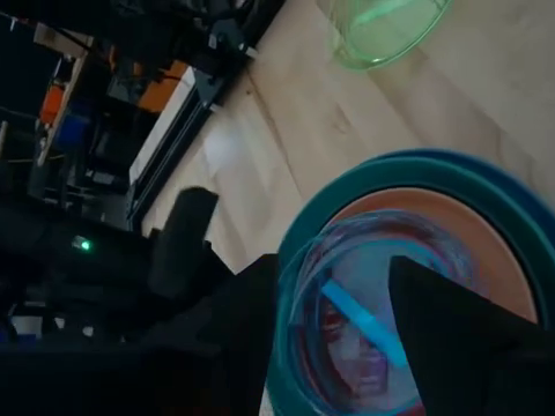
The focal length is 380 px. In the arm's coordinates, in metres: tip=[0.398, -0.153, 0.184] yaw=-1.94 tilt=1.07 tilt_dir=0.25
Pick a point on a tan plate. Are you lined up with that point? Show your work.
Tan plate: pixel (501, 276)
Where the gripper would land if lowered straight down: (548, 333)
Offset right in the picture ≈ -0.005 m
Offset up in the picture ≈ 0.028 m
Picture right, in the arm's axes = (cos(yaw), sin(yaw)) = (cos(-1.94), sin(-1.94)) = (-0.361, -0.933)
Picture up, in the arm's axes = (-sin(yaw), cos(yaw)) = (0.933, -0.361)
Move = offset right × picture right + offset up × picture up = -0.005 × (-0.361, -0.933) + 0.028 × (0.933, -0.361) = (0.028, -0.005) m
Target = tip + move = (0.398, -0.153) + (0.028, -0.005) = (0.426, -0.158) m
Distance to move = √(0.028² + (-0.005)²) = 0.028 m
Lined up (within 0.02 m)? 0.028 ≥ 0.02, so no
